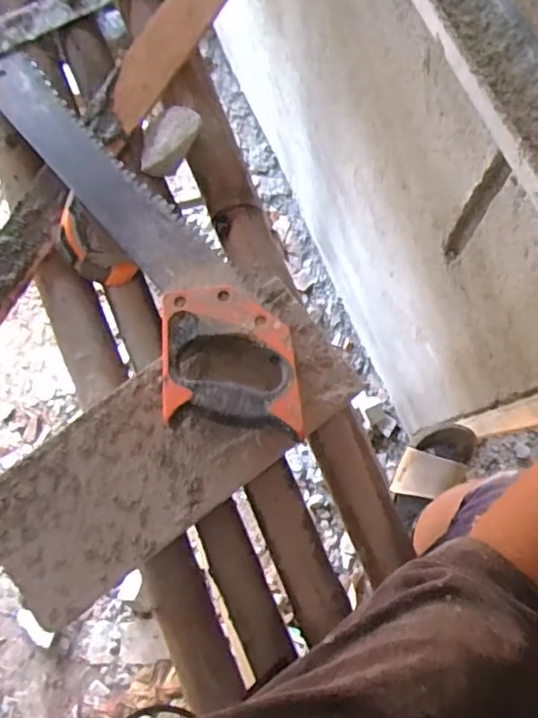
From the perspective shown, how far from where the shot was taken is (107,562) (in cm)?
50.9

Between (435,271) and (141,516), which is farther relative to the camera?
(435,271)

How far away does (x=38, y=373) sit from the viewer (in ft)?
8.12

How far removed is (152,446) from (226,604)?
0.19 m

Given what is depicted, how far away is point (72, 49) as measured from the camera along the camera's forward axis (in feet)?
2.24

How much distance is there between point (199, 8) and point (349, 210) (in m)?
0.94

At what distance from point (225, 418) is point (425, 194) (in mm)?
654

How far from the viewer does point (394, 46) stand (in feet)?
2.66

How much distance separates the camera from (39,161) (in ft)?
2.12

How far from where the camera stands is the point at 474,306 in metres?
0.95

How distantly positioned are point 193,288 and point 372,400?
1.82m

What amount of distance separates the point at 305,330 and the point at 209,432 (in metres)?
0.12

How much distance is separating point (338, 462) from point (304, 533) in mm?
80

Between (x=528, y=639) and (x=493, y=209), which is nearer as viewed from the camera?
(x=528, y=639)

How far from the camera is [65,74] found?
2.312 feet

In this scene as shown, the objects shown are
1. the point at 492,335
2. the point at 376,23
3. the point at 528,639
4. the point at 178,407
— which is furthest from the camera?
the point at 492,335

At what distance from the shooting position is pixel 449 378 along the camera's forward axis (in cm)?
131.8

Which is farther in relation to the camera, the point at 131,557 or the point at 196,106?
the point at 196,106

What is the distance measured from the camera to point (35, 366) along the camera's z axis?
2466 mm

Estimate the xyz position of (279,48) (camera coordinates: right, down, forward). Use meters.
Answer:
(0.027, -0.795, 1.469)

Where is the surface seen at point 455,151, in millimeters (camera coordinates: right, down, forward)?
(253, -281, 768)

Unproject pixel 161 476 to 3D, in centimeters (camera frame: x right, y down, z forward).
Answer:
(-9.2, 10.0, 51.7)

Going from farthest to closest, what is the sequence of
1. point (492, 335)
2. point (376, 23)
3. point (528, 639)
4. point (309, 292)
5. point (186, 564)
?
point (309, 292) → point (492, 335) → point (376, 23) → point (186, 564) → point (528, 639)
